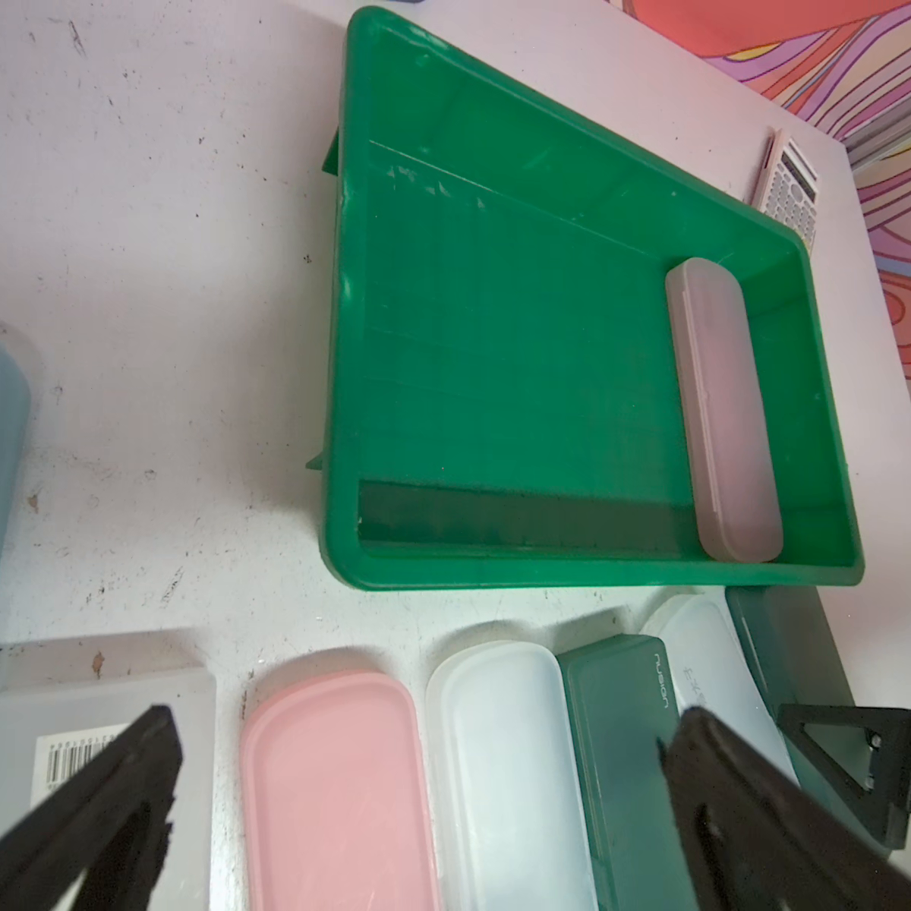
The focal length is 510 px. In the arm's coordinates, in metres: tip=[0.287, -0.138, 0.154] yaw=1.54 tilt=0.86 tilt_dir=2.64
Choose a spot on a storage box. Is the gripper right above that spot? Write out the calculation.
Storage box: at (558, 575)
Going straight down, the gripper lands at: (265, 659)
Gap right in the picture ≈ 0.110 m
Gap up in the picture ≈ 0.032 m
Picture right, in the arm's axes = (cos(yaw), sin(yaw)) = (cos(1.54), sin(1.54)) = (0.031, 1.000)
Picture up, in the arm's axes = (-sin(yaw), cos(yaw)) = (-1.000, 0.031)
Move = gap right × picture right + gap up × picture up = 0.110 × (0.031, 1.000) + 0.032 × (-1.000, 0.031) = (-0.029, 0.111) m
New position = tip + move = (0.287, -0.138) + (-0.029, 0.111) = (0.258, -0.027) m
Distance to move = √((-0.029)² + 0.111²) = 0.115 m
Lined up (within 0.02 m)? 0.115 ≥ 0.02, so no
